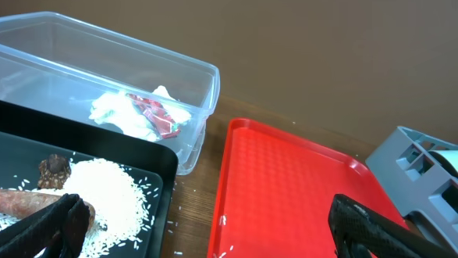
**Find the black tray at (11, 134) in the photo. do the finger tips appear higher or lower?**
lower

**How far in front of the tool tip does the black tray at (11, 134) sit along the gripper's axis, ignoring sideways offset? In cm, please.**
20

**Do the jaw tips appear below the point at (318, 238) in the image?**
no

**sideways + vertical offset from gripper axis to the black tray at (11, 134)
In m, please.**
0.25 left, then 0.08 down

